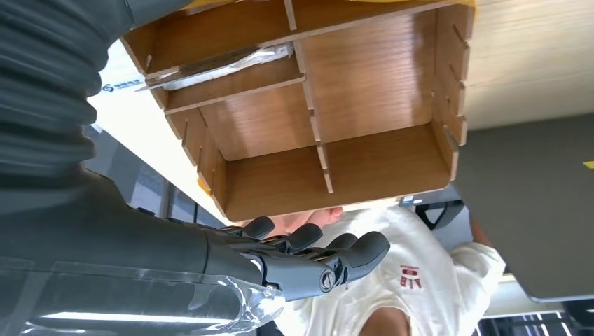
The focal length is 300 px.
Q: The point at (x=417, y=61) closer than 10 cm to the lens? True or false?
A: False
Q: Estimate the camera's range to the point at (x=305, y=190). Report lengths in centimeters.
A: 25.4 cm
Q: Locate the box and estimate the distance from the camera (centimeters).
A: (x=370, y=161), 25.3 cm
